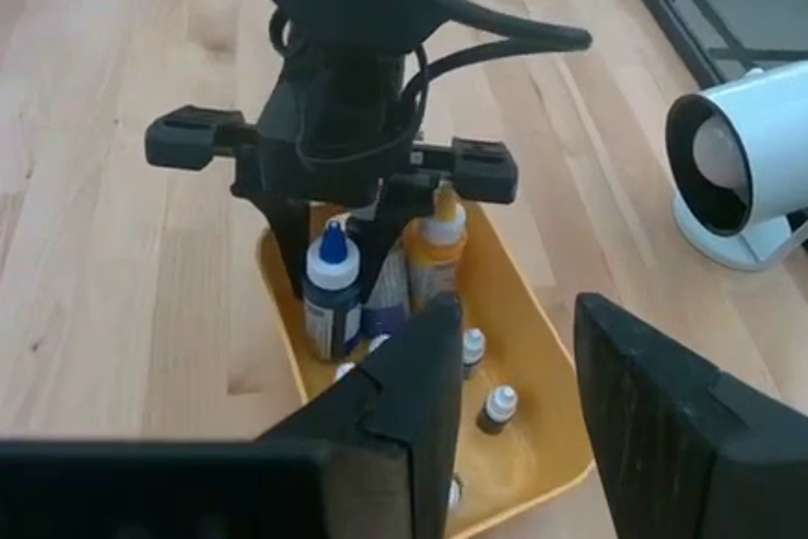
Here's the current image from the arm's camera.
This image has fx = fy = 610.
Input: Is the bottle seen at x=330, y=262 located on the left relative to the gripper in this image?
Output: Yes
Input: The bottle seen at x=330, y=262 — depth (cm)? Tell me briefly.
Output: The camera is 32.0 cm from the bottle seen at x=330, y=262.
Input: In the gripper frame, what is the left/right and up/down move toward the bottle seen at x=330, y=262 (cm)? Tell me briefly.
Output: The gripper should go 8.3 cm left and 7.5 cm down.
